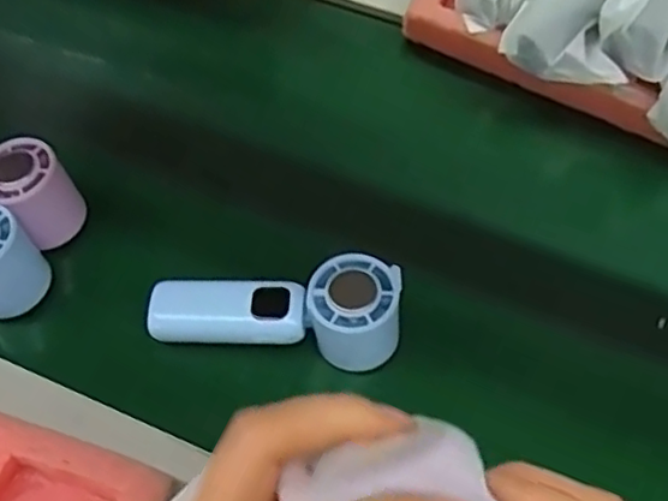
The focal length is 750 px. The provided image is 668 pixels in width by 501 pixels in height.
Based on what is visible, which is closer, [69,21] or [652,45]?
[652,45]

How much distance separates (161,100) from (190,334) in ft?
1.514

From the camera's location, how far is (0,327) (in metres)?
0.502

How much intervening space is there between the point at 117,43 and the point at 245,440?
2.275 feet

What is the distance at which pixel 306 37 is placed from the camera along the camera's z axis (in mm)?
859

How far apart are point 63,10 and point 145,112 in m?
0.137

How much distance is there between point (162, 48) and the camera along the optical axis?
0.822 metres

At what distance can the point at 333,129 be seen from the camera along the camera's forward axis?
2.999ft

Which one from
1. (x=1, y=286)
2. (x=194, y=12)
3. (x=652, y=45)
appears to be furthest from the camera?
(x=194, y=12)

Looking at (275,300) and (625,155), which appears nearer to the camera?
(275,300)

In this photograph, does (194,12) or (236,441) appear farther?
(194,12)

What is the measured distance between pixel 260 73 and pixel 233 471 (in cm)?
71.9

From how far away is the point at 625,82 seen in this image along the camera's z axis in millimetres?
580

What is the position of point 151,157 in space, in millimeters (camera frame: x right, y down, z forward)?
(-220, -110, 903)

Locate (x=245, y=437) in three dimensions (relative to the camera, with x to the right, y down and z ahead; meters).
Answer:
(-0.025, 0.053, 0.209)

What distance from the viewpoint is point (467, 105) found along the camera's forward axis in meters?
0.886

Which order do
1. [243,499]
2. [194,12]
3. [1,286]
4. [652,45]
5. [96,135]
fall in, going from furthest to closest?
[96,135] → [194,12] → [652,45] → [1,286] → [243,499]

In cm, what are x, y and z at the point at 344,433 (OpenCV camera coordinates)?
(0.3, 5.4, 21.8)

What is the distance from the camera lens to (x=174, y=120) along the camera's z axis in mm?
878

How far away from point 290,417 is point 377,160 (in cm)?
72.7

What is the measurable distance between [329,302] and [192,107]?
49.8 cm

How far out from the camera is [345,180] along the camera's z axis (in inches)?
36.76

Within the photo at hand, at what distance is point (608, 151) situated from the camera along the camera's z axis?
641 millimetres
